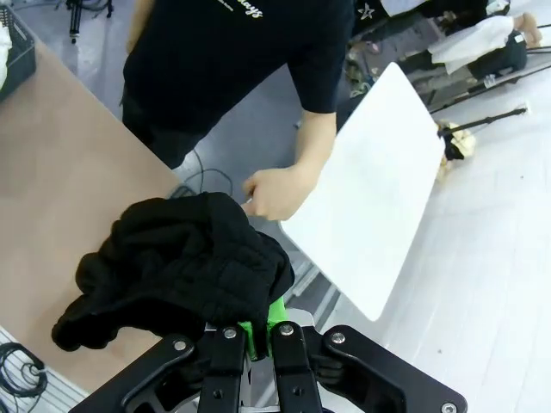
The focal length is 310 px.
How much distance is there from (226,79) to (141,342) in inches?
26.34

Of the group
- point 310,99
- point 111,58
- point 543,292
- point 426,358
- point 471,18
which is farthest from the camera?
point 471,18

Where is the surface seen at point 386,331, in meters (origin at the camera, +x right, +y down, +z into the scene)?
(0.621, 0.664, 1.616)

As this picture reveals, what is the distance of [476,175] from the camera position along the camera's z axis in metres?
1.876

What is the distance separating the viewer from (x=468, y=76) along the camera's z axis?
2.269 meters

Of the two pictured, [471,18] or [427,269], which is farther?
[471,18]

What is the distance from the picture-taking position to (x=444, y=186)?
2.073m

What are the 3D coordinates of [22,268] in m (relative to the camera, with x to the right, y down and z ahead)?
(-0.590, 0.126, 0.552)

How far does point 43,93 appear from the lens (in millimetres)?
608

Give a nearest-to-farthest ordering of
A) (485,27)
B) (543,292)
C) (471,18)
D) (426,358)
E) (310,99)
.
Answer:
1. (310,99)
2. (543,292)
3. (426,358)
4. (485,27)
5. (471,18)

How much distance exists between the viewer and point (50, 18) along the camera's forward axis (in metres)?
1.292

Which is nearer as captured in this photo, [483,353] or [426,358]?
[483,353]

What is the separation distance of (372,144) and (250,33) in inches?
32.26

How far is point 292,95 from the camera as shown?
2200 mm

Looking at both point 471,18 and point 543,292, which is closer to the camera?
point 543,292

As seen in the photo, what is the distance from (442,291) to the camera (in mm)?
1513

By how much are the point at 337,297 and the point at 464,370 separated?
1.121 m

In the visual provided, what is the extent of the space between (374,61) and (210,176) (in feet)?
6.920

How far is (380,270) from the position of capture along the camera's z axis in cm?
117.2

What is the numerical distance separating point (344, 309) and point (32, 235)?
1.859m

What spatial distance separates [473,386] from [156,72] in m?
1.610

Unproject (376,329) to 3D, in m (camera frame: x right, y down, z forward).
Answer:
(0.582, 0.671, 1.690)

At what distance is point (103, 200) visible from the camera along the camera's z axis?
68.3cm
